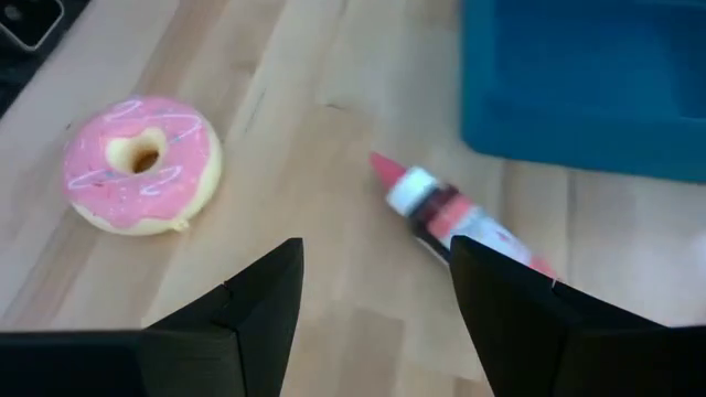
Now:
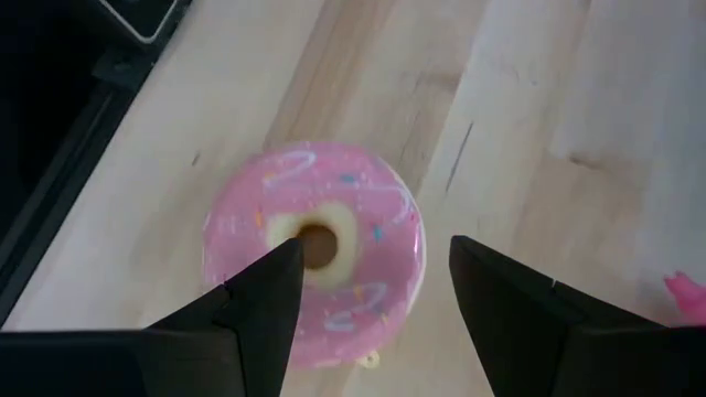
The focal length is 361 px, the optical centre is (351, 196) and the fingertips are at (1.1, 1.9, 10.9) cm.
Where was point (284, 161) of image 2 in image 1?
[120, 106]
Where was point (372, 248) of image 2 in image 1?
[173, 148]
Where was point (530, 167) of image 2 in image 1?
[301, 111]
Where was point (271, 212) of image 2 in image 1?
[109, 135]
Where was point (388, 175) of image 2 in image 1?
[187, 109]
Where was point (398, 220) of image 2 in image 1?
[191, 131]
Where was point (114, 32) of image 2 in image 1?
[3, 42]
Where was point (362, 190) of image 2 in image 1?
[168, 117]
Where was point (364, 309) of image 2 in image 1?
[166, 181]
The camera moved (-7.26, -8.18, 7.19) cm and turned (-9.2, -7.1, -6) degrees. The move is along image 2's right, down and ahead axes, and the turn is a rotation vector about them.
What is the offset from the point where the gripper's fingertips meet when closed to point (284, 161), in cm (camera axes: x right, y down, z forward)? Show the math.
Match in image 1: (120, 106)
Lens distortion: small
With the camera's turn undone = (120, 106) rotated by (9.2, 7.1, 6) degrees = (181, 28)
Parallax in y = 28 - 161 = -133 px
Pixels from centre = 28 - 196 = -168 px
Depth = (focal length · move down - pixels from centre · move ahead) / parallax = (361 · (-8.18) - (-168) · 7.19) / (-133) = (-2952.98 - (-1207.92)) / (-133) = -1745.06 / (-133) = 13.1 cm
Right of the camera = (x - centre x) · depth / focal length = (284 - 351) · 13.1 / 361 = -2.4 cm
Down from the camera = (y - centre y) · depth / focal length = (161 - 196) · 13.1 / 361 = -1.3 cm
Offset = (right, down, depth) - fingertips = (-2.4, -1.3, 13.1) - (1.1, 1.9, 10.9) = (-3.5, -3.2, 2.2) cm
Between the fingers? no
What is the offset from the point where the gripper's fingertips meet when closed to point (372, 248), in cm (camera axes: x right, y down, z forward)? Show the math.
Match in image 1: (173, 148)
Lens distortion: small
With the camera's turn undone = (173, 148) rotated by (9.2, 7.1, 6) degrees = (229, 75)
Parallax in y = 75 - 248 = -173 px
Pixels from centre = 75 - 196 = -121 px
Depth = (focal length · move down - pixels from centre · move ahead) / parallax = (361 · (-8.18) - (-121) · 7.19) / (-173) = (-2952.98 - (-869.99)) / (-173) = -2082.99 / (-173) = 12.0 cm
Right of the camera = (x - centre x) · depth / focal length = (372 - 351) · 12.0 / 361 = 0.7 cm
Down from the camera = (y - centre y) · depth / focal length = (248 - 196) · 12.0 / 361 = 1.7 cm
Offset = (right, down, depth) - fingertips = (0.7, 1.7, 12.0) - (1.1, 1.9, 10.9) = (-0.4, -0.2, 1.1) cm
Between the fingers? maybe
